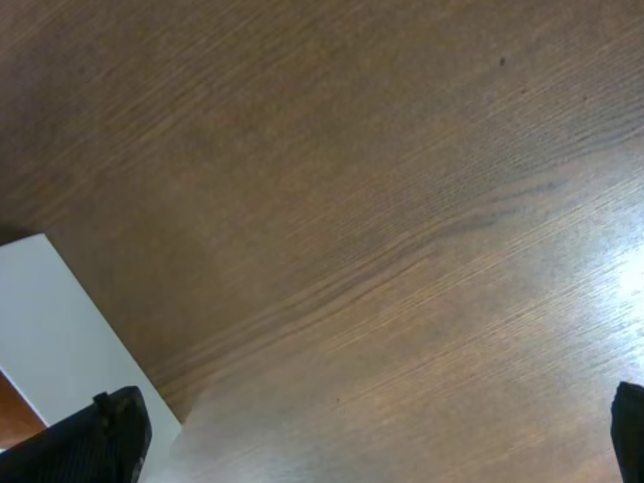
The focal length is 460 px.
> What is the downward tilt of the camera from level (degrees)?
73°
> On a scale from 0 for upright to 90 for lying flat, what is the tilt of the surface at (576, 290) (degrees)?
90°
